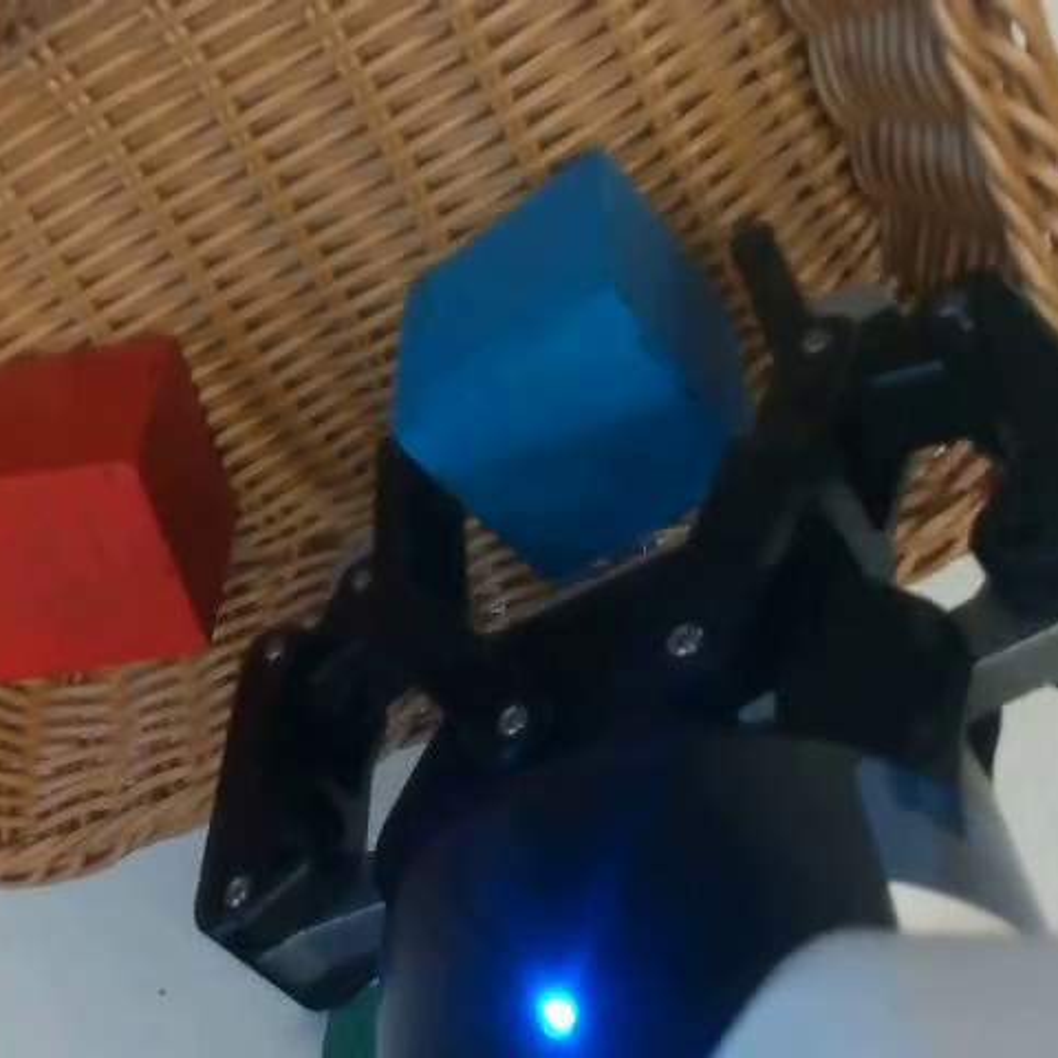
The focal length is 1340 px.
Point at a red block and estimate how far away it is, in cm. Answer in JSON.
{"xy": [62, 501], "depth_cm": 25.7}
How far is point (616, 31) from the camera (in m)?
0.252
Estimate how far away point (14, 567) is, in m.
0.266
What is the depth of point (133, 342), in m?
0.291
